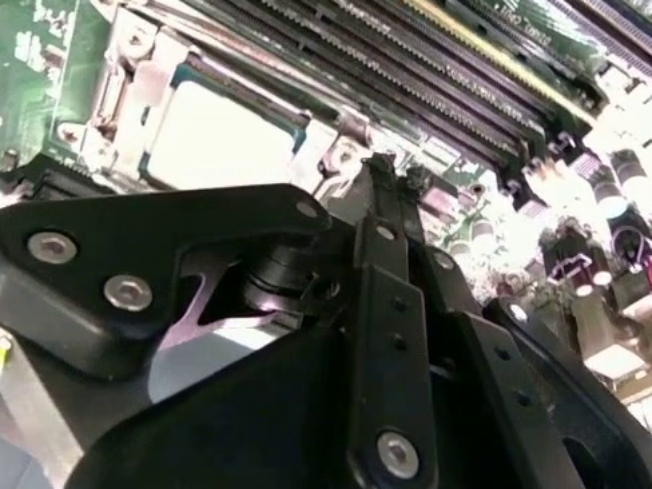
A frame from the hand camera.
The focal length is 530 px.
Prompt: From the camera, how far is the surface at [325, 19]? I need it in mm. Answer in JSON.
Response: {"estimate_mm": 139}

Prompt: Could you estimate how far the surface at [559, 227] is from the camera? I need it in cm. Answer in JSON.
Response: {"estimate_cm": 17.9}

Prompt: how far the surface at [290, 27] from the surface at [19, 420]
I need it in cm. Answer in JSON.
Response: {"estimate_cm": 11.1}

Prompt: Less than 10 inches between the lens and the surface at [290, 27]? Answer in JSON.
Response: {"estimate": true}

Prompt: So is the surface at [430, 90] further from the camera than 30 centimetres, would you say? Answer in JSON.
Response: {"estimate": false}

